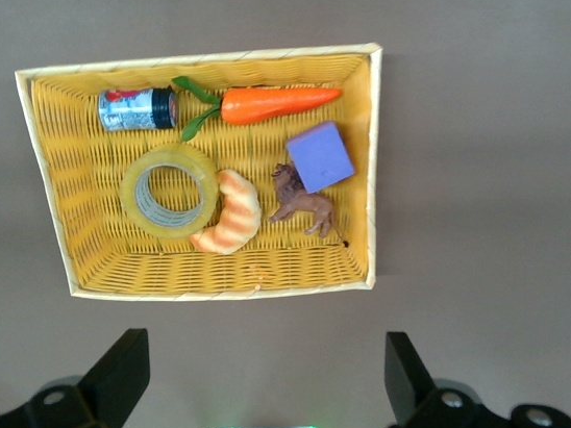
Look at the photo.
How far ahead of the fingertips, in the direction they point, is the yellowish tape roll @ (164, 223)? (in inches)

13.3

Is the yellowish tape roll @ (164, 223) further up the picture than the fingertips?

yes

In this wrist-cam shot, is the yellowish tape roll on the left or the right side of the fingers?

left

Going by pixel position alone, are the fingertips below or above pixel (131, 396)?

above

